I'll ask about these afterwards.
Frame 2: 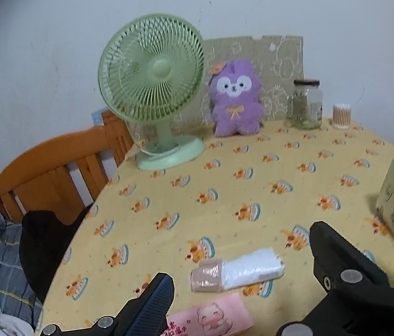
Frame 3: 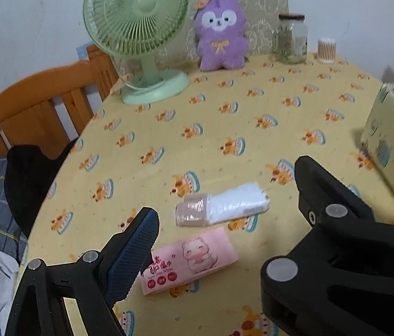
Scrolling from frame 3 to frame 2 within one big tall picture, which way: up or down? Up.
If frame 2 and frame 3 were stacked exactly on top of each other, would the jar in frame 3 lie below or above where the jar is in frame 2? Above.
